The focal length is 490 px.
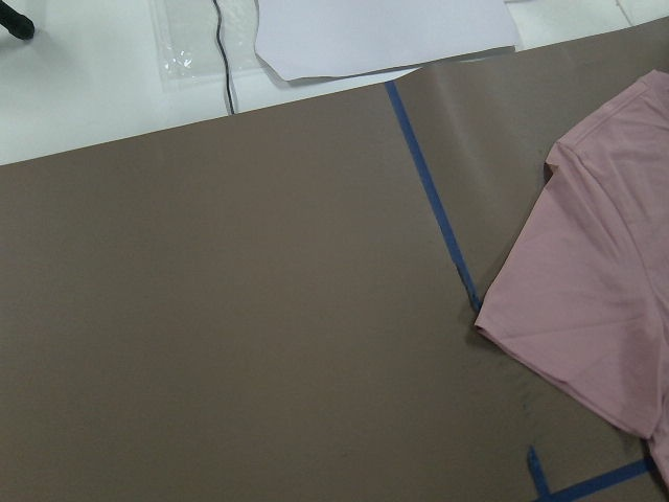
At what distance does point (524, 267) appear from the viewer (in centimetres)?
43.8

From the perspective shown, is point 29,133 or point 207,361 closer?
point 207,361

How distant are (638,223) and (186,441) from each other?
0.447m

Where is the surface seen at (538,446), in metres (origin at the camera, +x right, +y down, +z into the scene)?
(0.164, 0.155, 0.391)

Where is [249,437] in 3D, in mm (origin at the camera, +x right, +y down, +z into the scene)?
(-67, 143, 378)

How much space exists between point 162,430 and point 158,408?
0.017m

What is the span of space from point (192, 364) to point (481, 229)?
27.9 centimetres

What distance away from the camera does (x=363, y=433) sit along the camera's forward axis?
0.385 m

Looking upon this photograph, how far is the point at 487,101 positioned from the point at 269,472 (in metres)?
0.399

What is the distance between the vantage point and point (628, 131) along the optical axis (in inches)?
19.40

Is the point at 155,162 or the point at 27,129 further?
the point at 27,129

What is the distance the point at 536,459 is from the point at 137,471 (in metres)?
0.311

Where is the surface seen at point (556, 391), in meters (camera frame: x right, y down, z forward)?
(0.185, 0.115, 0.406)

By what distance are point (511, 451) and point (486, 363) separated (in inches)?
2.76

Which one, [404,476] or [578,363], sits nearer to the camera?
[404,476]

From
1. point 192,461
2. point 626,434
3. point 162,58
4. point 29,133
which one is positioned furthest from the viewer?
point 162,58

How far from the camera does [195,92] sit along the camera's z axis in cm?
58.6

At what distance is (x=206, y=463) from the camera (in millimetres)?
370

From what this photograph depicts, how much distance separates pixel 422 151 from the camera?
0.469 meters

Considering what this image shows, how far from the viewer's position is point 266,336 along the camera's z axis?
40.4 cm

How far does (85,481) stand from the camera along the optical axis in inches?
14.21

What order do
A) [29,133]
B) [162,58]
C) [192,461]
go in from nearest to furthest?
[192,461], [29,133], [162,58]

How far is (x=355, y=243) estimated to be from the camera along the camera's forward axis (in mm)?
435
